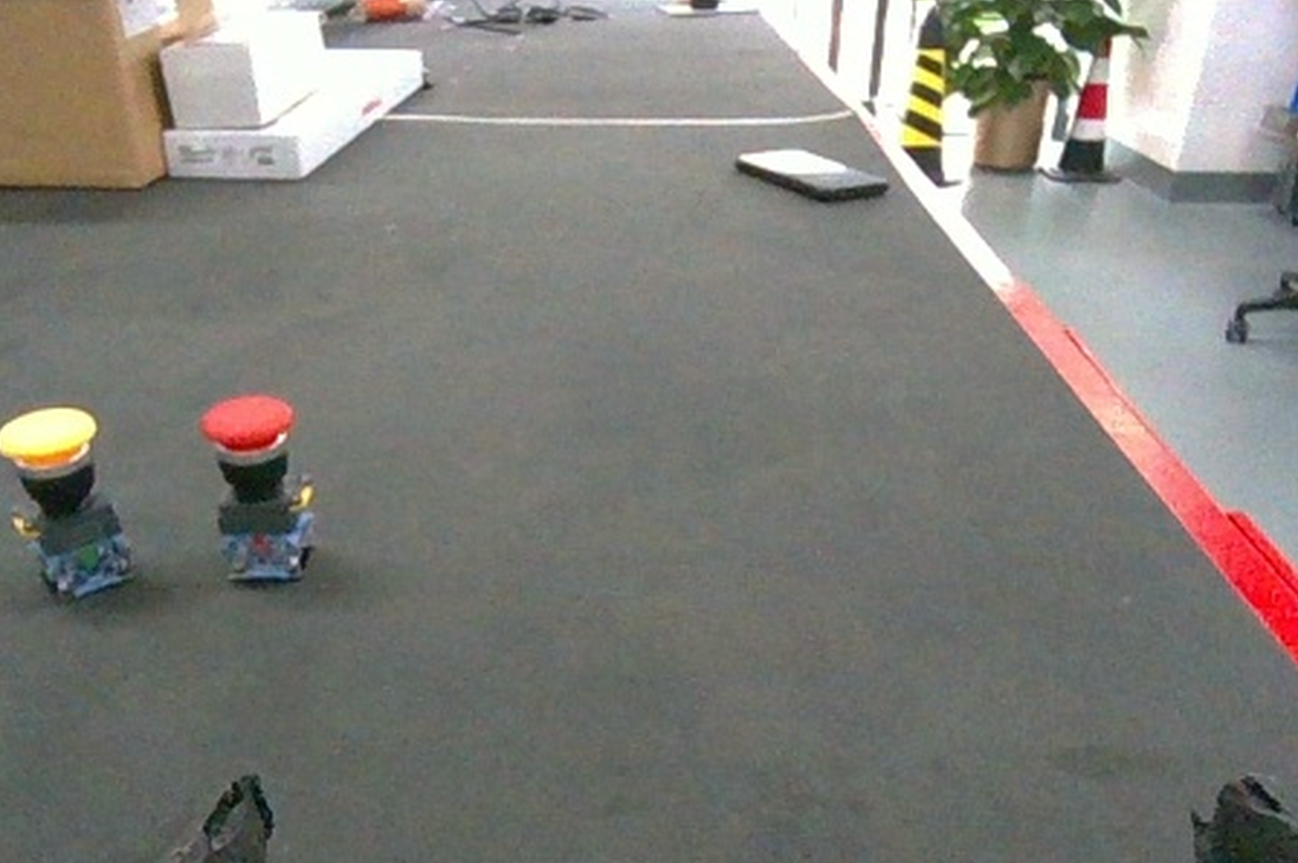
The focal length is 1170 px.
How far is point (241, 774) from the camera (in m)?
0.42
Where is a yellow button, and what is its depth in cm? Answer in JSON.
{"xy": [39, 438], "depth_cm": 47.9}
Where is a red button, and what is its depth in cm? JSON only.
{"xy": [244, 424], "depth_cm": 49.2}
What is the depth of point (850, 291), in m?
0.90
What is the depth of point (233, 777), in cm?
41.7
